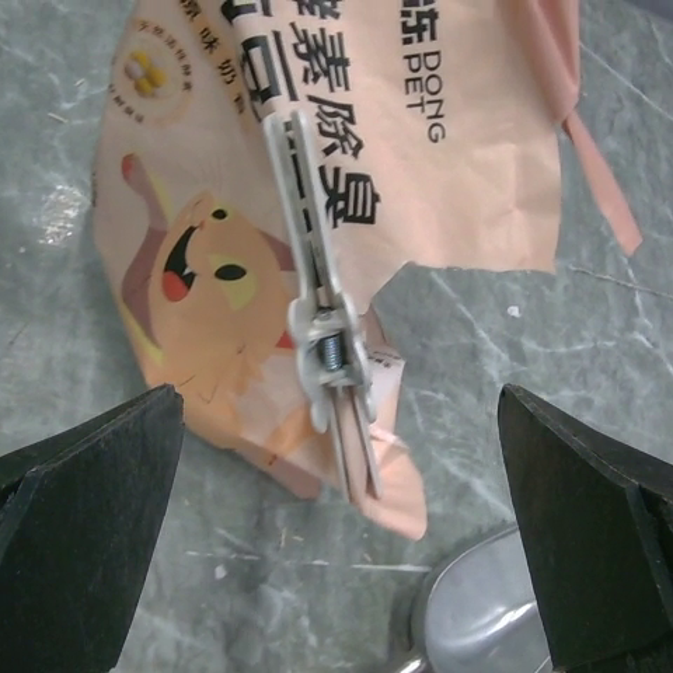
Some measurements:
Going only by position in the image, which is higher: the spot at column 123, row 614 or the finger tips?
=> In the image, the finger tips appear higher than the spot at column 123, row 614.
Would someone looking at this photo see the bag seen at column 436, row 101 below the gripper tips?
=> No.
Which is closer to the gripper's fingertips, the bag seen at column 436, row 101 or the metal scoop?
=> The bag is closer.
